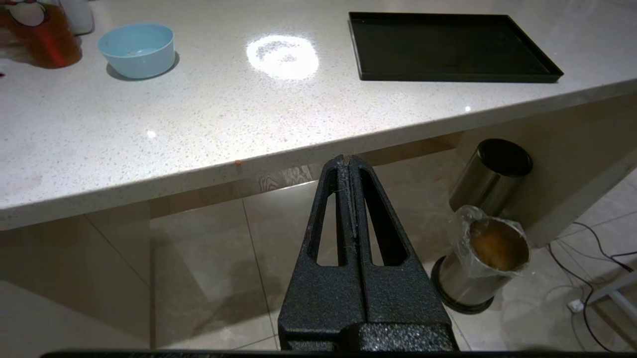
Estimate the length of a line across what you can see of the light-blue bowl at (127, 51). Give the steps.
Real size ≈ 11.0 cm
Edge pixels: (102, 53), (173, 49)
Apparent size = √((173 - 102)² + (53 - 49)²) = 71 px
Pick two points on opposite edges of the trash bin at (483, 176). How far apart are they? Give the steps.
Real size ≈ 20.3 cm
Edge pixels: (466, 166), (512, 194)
Apparent size = √((512 - 466)² + (194 - 166)²) = 54 px
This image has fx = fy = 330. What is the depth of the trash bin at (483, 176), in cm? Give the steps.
Depth = focal length × real size / apparent size = 330 × 20.3 / 54 = 124.1 cm
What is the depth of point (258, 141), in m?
0.448
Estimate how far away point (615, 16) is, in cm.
80.2
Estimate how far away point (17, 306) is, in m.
0.488
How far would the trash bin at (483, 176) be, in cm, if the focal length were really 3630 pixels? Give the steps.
Depth = focal length × real size / apparent size = 3630 × 20.3 / 54 = 1364.6 cm
